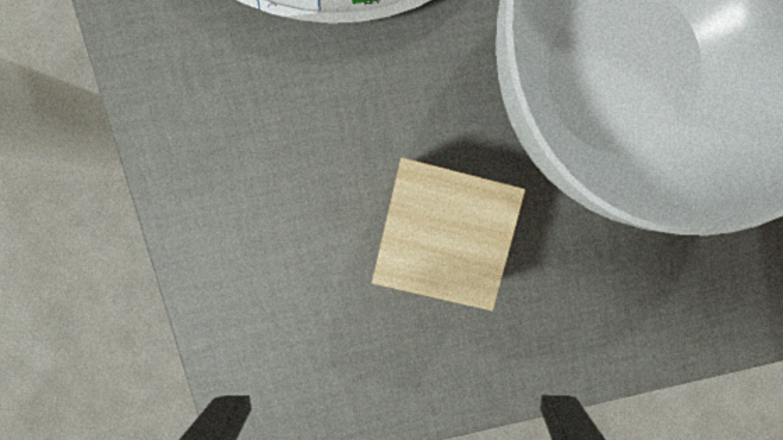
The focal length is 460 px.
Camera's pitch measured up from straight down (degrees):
2
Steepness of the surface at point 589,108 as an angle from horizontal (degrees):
0
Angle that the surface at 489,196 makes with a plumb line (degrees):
90
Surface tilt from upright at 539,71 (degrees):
53
